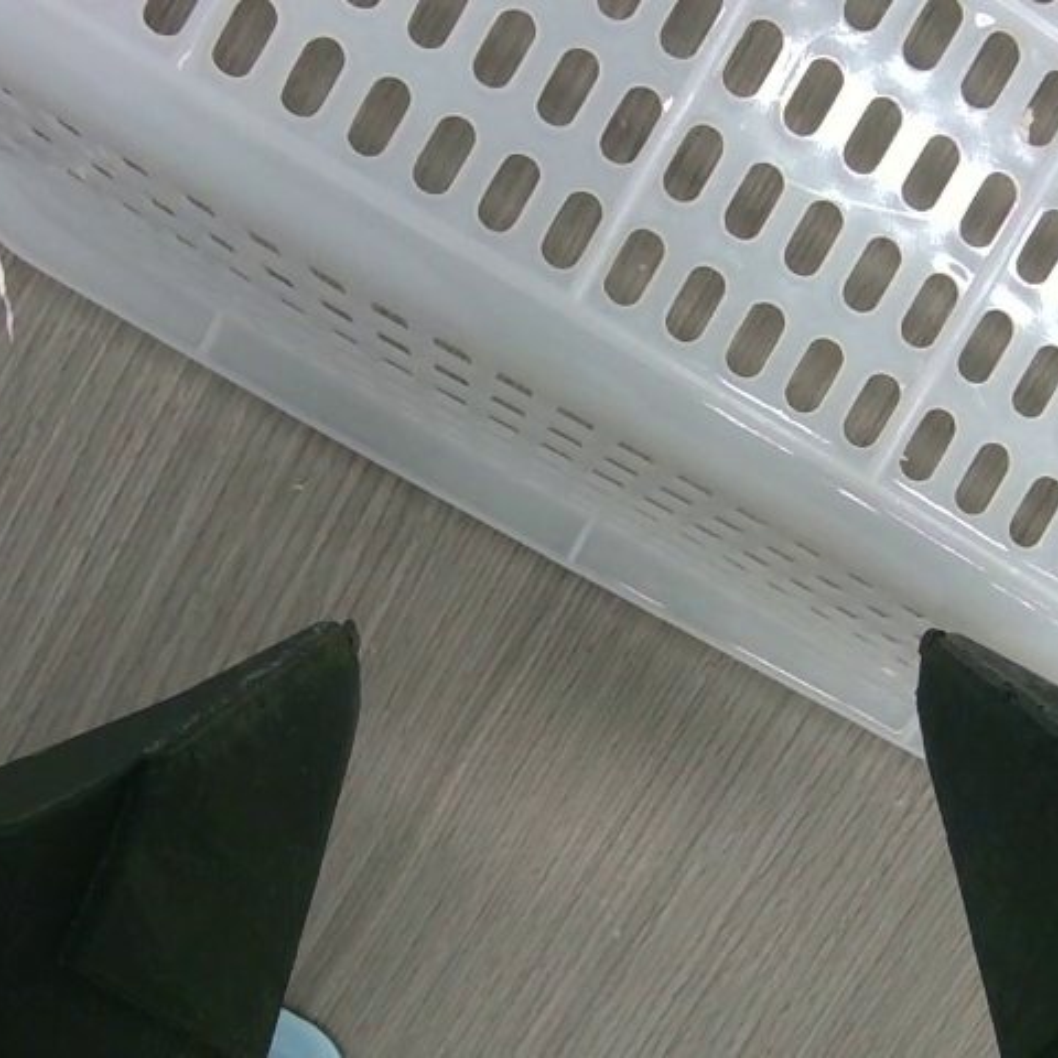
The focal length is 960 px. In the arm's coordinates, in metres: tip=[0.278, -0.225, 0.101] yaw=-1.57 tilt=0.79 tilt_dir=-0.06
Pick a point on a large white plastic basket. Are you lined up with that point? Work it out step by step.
Large white plastic basket: pixel (1012, 320)
Spot straight below the gripper: (620, 578)
Error right in the image ≈ 0.052 m
Error up in the image ≈ 0.050 m
Image right, in the arm's axes = (cos(yaw), sin(yaw)) = (cos(-1.57), sin(-1.57)) = (0.001, -1.000)
Image up, in the arm's axes = (-sin(yaw), cos(yaw)) = (1.000, 0.001)
Move = error right · image right + error up · image up = 0.052 · (0.001, -1.000) + 0.050 · (1.000, 0.001) = (0.050, -0.052) m
New position = tip + move = (0.278, -0.225) + (0.050, -0.052) = (0.328, -0.277) m
Length of the move = √(0.050² + (-0.052)²) = 0.072 m
Lined up (within 0.02 m)? 0.072 ≥ 0.02, so no
